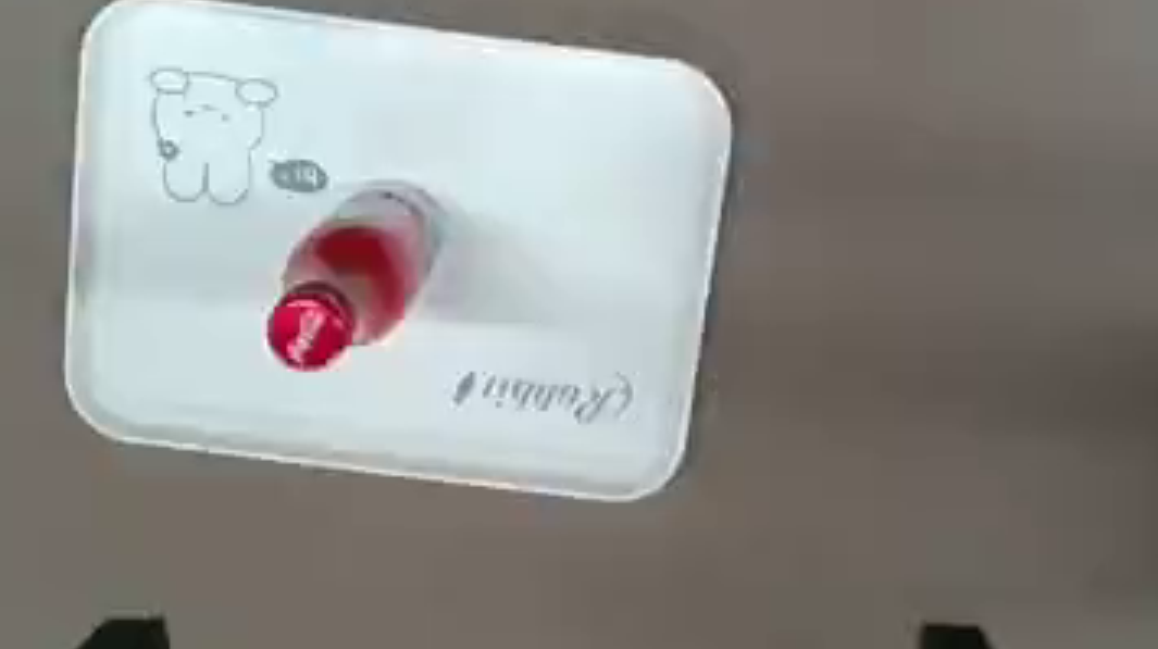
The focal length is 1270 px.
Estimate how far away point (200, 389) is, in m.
0.629
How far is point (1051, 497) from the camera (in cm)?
64.9
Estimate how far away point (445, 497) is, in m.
0.643
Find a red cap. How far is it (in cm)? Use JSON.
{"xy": [311, 321], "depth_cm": 43.8}
